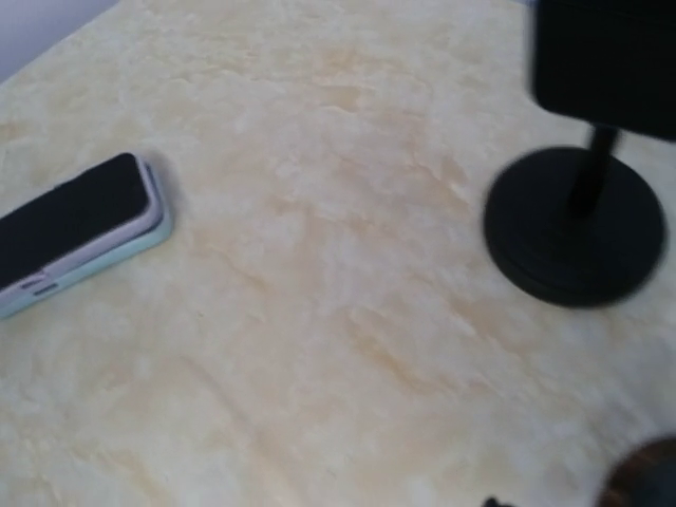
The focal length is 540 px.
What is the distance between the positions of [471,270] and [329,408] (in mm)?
114

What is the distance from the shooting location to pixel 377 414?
10.76 inches

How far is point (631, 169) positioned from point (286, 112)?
0.814 feet

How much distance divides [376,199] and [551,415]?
6.70 inches

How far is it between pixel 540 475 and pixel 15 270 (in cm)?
34.0

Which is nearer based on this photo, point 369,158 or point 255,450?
point 255,450

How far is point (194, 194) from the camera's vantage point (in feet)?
1.225

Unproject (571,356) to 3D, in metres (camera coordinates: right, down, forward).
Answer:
(0.128, 0.055, 0.273)

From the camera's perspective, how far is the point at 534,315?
289 mm

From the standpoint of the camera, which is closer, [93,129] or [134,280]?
[134,280]

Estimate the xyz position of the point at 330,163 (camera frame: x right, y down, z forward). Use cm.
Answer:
(-0.2, -6.3, 37.0)

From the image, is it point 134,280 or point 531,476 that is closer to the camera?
point 531,476

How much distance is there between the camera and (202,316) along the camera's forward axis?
1.050 ft

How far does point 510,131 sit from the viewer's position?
0.362 m

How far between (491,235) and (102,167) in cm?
27.0

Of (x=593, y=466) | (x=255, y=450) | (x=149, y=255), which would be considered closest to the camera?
(x=593, y=466)

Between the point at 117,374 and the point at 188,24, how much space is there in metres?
0.354

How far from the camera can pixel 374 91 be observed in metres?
0.403

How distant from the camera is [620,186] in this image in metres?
0.304

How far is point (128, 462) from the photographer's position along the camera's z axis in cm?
27.7

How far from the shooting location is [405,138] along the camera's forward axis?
1.222 feet

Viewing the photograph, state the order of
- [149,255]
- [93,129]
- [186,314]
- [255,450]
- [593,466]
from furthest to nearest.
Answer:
[93,129] → [149,255] → [186,314] → [255,450] → [593,466]

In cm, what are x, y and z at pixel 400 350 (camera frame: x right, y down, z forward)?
(3.7, 5.2, 29.0)
